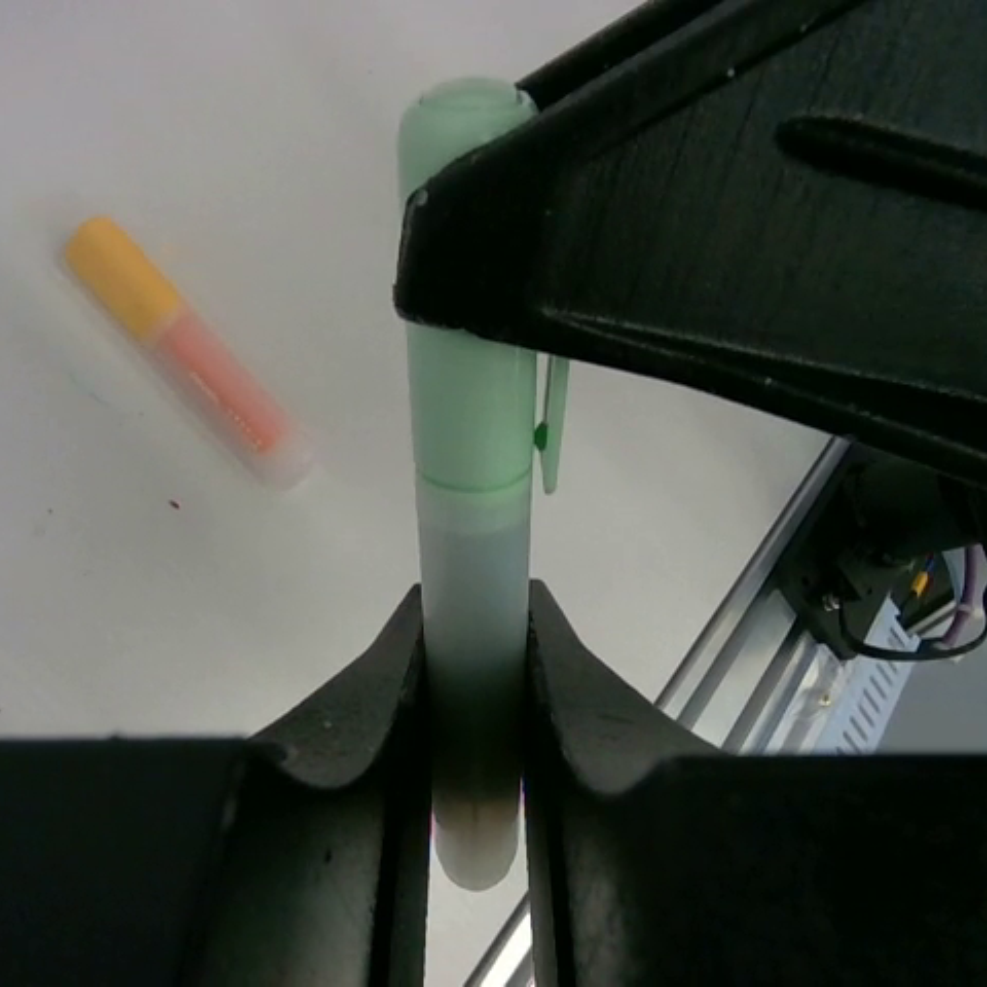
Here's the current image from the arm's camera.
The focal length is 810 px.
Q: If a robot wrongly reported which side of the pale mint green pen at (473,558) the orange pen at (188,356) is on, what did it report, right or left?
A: right
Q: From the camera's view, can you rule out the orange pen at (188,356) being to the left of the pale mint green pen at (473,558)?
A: no
